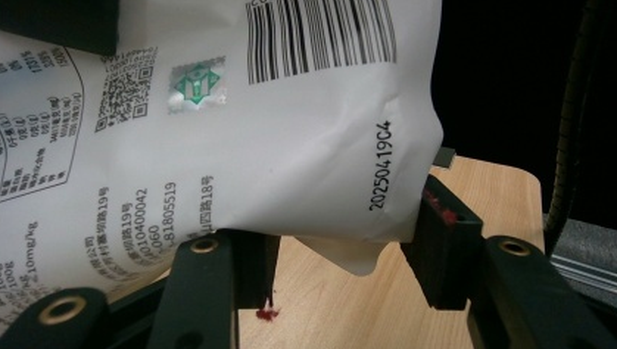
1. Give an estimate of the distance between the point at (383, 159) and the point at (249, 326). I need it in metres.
0.17
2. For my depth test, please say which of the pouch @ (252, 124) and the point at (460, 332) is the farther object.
point at (460, 332)
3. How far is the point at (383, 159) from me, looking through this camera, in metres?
0.06
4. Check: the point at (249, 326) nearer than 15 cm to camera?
No
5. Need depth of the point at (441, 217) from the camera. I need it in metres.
0.07
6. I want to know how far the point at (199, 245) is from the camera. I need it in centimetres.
6
